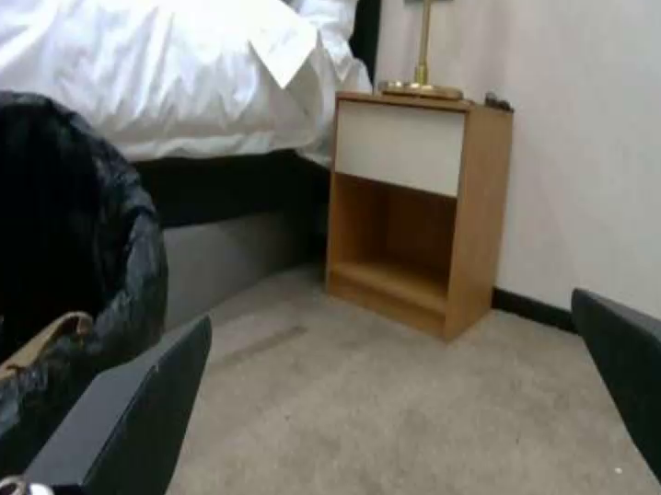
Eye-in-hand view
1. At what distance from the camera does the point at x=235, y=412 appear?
About 31.3in.
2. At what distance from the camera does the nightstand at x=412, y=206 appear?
About 57.1in.
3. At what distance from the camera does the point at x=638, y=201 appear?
About 42.6in.
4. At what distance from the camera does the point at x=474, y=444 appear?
About 29.9in.
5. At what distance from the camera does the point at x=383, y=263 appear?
About 54.5in.
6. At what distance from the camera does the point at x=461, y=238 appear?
About 42.7in.
